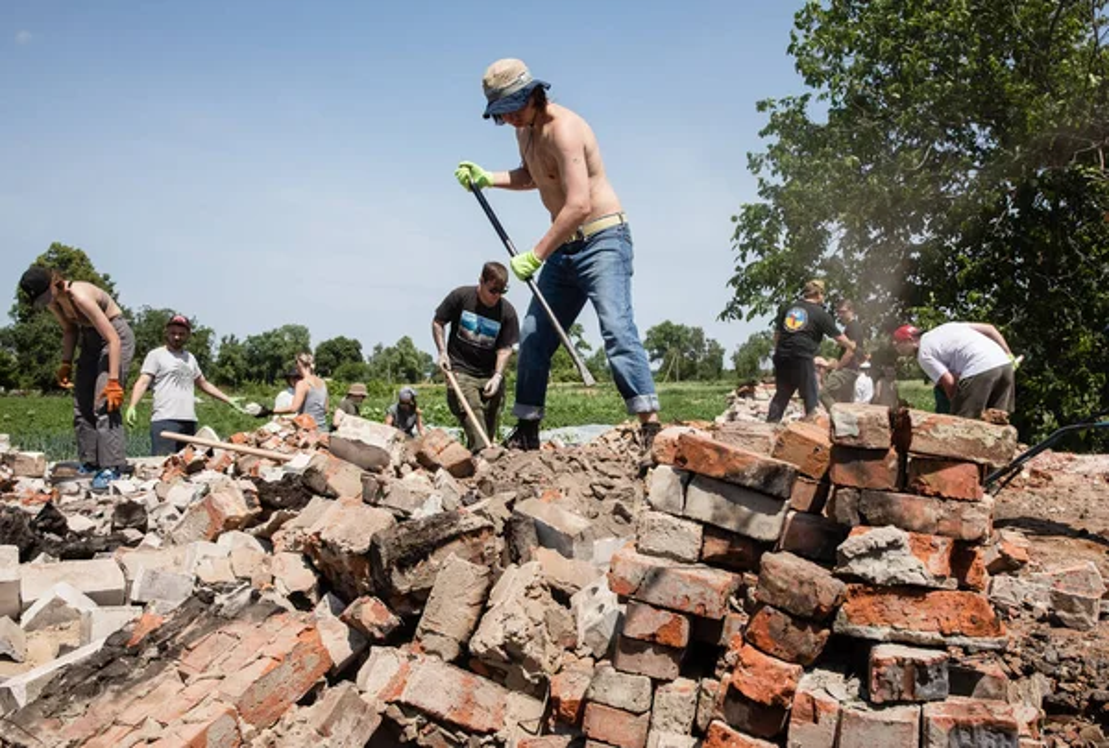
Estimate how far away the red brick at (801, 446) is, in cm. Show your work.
Opposite edges: (772, 453), (830, 453)
Actual size ~ 20.4 cm
Size in the image = 830 - 772 = 58 px
Focal length ~ 860 px
Distance = focal length * actual size / size in the image = 860 * 20.4 / 58 = 302.5 cm
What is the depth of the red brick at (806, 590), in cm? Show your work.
Opposite edges: (759, 567), (842, 600)
Actual size ~ 27.3 cm
Size in the image = sqrt((842 - 759)**2 + (600 - 567)**2) = 89 px
Distance = focal length * actual size / size in the image = 860 * 27.3 / 89 = 263.8 cm
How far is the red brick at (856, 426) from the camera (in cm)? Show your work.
Opposite edges: (829, 426), (892, 426)
Actual size ~ 19.8 cm
Size in the image = 892 - 829 = 63 px
Distance = focal length * actual size / size in the image = 860 * 19.8 / 63 = 270.3 cm
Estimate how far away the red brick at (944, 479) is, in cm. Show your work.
Opposite edges: (905, 473), (982, 484)
Actual size ~ 24.2 cm
Size in the image = sqrt((982 - 905)**2 + (484 - 473)**2) = 78 px
Distance = focal length * actual size / size in the image = 860 * 24.2 / 78 = 266.8 cm
